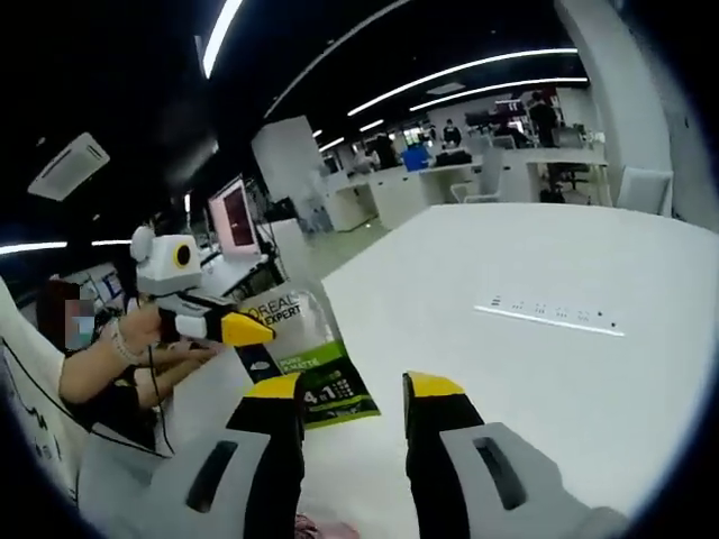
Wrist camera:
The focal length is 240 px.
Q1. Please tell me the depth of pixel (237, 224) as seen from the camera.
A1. 0.65 meters.

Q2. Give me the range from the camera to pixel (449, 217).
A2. 0.81 meters.

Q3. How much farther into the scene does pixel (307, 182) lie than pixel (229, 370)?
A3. 3.74 meters.

